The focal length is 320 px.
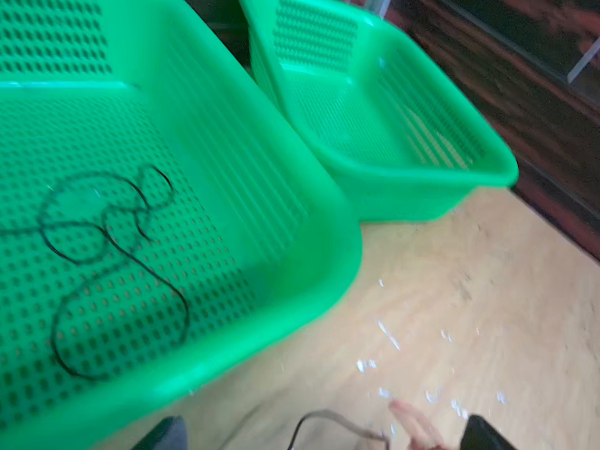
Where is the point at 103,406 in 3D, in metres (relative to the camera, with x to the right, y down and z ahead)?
(-0.064, 0.056, 0.105)

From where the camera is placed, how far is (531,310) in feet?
1.13

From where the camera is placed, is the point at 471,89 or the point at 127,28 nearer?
the point at 127,28

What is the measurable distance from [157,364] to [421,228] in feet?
1.09

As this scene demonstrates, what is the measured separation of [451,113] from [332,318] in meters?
0.31

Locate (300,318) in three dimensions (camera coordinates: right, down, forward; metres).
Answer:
(0.001, 0.042, 0.148)

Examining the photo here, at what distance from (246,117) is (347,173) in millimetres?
90

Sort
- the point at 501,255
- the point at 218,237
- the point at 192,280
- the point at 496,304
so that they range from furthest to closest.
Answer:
the point at 501,255 → the point at 496,304 → the point at 218,237 → the point at 192,280

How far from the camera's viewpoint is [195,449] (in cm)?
18.3

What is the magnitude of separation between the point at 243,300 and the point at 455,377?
191 millimetres

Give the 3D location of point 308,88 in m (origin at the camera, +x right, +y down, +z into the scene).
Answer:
(0.015, -0.194, 0.511)

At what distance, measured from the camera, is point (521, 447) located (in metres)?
0.24

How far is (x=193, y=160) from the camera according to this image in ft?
1.06

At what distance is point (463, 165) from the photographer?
392 millimetres

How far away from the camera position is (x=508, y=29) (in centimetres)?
50.3

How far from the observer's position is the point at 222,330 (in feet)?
0.44

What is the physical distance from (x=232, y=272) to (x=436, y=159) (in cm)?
31.5

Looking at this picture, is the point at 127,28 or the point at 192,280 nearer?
the point at 192,280

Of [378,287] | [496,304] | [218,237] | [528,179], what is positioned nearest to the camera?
[218,237]

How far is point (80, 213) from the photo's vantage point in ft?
0.84

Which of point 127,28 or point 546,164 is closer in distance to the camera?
point 127,28

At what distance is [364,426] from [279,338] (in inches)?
5.00

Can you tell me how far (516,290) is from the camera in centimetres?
35.8
